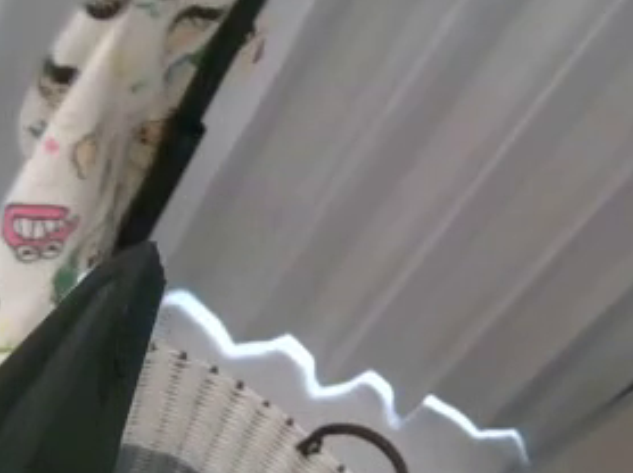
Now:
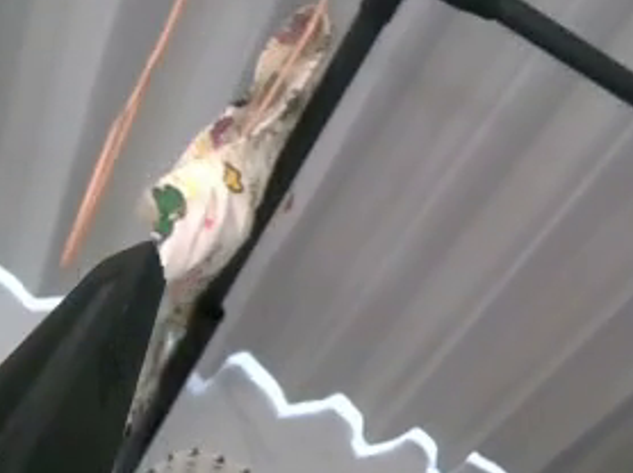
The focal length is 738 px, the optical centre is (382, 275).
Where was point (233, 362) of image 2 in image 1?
[171, 301]
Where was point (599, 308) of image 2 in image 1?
[562, 228]
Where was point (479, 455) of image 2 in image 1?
[435, 398]
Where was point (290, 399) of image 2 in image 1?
[235, 339]
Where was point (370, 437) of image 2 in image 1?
[322, 380]
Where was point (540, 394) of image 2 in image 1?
[499, 328]
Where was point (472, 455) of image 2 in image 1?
[428, 398]
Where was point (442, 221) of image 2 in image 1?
[404, 129]
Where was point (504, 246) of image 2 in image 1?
[467, 158]
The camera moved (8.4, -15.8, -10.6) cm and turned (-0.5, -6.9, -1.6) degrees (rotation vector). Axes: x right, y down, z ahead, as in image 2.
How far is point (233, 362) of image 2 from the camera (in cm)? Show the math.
In image 1: (171, 301)
Lens distortion: small
Corrected for the turn = (171, 301) rotated by (0.5, 6.9, 1.6) degrees = (264, 289)
Disparity in y = 289 − 362 = -73 px
Pixels from centre = 289 − 275 = 14 px
Depth = (focal length × move down − pixels from centre × move ahead) / disparity = (738 × (-15.8) − 14 × (-10.6)) / (-73) = (-11660.4 − (-148.4)) / (-73) = -11512 / (-73) = 157.7 cm
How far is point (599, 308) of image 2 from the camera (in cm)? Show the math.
In image 1: (562, 228)
Lens distortion: small
Corrected for the turn = (562, 228) rotated by (0.5, 6.9, 1.6) degrees = (661, 226)
Disparity in y = 226 − 308 = -82 px
Pixels from centre = 226 − 275 = -49 px
Depth = (focal length × move down − pixels from centre × move ahead) / disparity = (738 × (-15.8) − (-49) × (-10.6)) / (-82) = (-11660.4 − 519.4) / (-82) = -12179.8 / (-82) = 148.5 cm
